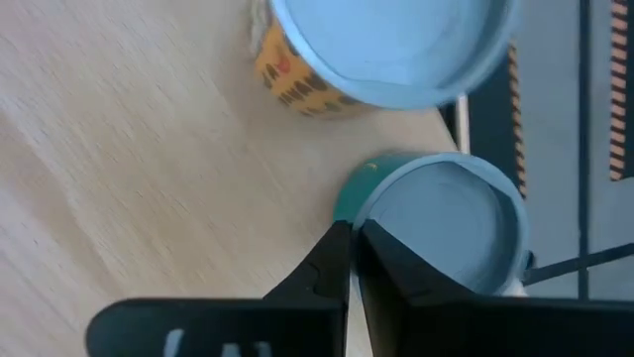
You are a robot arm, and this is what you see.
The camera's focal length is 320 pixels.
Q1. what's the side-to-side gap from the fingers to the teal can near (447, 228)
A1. Right: 33 mm

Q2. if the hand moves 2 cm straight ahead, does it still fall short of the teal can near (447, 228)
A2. No

